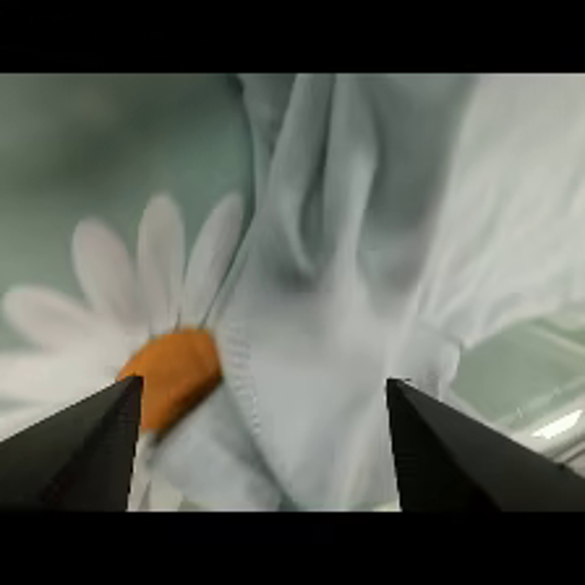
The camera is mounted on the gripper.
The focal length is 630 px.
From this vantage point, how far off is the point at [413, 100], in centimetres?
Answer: 20.0 cm, roughly.
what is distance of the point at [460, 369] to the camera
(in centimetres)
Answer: It's about 31.5 cm away.
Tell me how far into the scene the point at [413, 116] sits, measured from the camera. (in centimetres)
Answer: It's 20.4 cm away.
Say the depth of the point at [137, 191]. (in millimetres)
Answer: Estimated at 163 mm.
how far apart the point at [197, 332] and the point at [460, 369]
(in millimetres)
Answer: My estimate is 166 mm.
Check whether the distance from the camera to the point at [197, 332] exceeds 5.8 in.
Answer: yes
